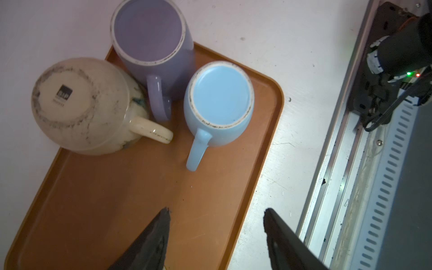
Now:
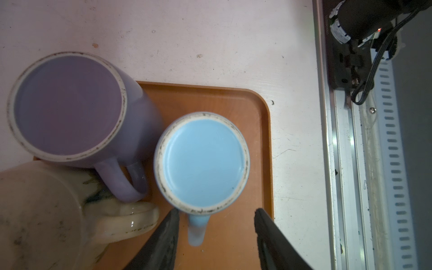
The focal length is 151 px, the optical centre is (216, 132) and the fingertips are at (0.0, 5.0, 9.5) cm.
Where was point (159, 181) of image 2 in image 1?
[189, 93]
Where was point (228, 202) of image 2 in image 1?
[228, 126]
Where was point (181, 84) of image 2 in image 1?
[220, 54]
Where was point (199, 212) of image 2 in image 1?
[207, 124]
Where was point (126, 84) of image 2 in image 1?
[186, 29]
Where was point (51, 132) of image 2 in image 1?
[131, 42]
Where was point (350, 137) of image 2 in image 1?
[349, 157]
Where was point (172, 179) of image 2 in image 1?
[196, 97]
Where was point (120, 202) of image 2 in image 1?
[150, 116]
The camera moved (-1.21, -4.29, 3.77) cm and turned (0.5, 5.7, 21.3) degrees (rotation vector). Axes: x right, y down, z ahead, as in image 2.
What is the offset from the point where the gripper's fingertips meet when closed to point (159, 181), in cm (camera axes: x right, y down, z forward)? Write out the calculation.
Match in image 1: (189, 93)
Lens distortion: small, but non-square pixels can throw off triangulation
Depth ~ 8.7 cm
Right of the camera ~ -3.3 cm
Down from the camera ~ 2.6 cm
From the fingertips = (right, down, depth) - fingertips = (-3.3, 2.6, 8.7) - (0.0, 5.0, 9.5) = (-3.3, -2.4, -0.8) cm
Between the fingers? no
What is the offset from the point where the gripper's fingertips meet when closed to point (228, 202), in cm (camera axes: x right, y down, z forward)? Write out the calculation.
Match in image 1: (228, 126)
Lens distortion: small
Corrected for the turn = (228, 126) rotated by (-0.5, -5.7, -21.3) degrees = (211, 126)
Disparity in y = 126 - 202 = -76 px
Pixels from centre = 126 - 132 = -6 px
Depth = (focal length * move down - pixels from centre * move ahead) / disparity = (151 * (-4.29) - (-6) * 3.77) / (-76) = (-647.79 - (-22.62)) / (-76) = -625.17 / (-76) = 8.2 cm
Right of the camera ~ 0.7 cm
Down from the camera ~ 3.5 cm
From the fingertips = (right, down, depth) - fingertips = (0.7, 3.5, 8.2) - (0.0, 5.0, 9.5) = (0.7, -1.5, -1.3) cm
Between the fingers? no
